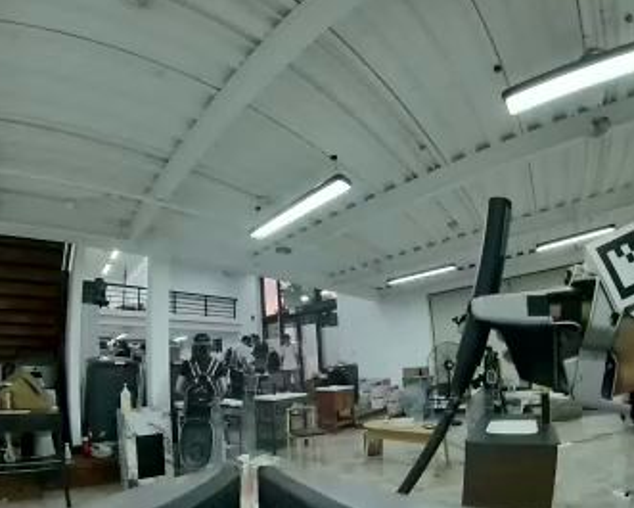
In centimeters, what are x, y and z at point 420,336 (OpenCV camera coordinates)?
(215.5, 158.6, 577.7)

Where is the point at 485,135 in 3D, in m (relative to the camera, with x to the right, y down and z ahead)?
(1.412, -1.025, 2.389)

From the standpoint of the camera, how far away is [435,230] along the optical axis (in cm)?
413.8

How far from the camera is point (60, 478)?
56.54 inches

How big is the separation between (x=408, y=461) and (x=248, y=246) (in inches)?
135.47

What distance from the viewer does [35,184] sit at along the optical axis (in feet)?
6.195

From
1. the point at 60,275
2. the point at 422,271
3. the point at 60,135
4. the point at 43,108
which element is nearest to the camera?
the point at 43,108

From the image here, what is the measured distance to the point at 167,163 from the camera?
2196mm

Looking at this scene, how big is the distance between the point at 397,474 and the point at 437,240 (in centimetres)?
327.3

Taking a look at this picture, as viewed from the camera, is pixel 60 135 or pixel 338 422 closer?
pixel 60 135

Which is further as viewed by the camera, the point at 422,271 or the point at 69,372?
the point at 422,271

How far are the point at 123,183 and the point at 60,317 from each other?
2383 millimetres

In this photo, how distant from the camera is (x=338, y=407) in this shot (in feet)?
14.770

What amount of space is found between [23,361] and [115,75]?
3.326 meters

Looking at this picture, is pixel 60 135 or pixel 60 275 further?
pixel 60 275

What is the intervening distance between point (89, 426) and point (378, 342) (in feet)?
17.797

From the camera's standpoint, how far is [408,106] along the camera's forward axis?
2.088 m

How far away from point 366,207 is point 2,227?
378.3 cm

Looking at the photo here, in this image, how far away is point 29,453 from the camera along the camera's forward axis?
142.6 centimetres

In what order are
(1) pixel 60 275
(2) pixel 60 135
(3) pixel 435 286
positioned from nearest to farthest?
(2) pixel 60 135 < (1) pixel 60 275 < (3) pixel 435 286

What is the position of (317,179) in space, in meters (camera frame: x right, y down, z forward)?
(0.010, -0.699, 2.798)

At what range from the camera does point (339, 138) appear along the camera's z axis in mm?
2338

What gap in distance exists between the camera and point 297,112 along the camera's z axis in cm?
202.5
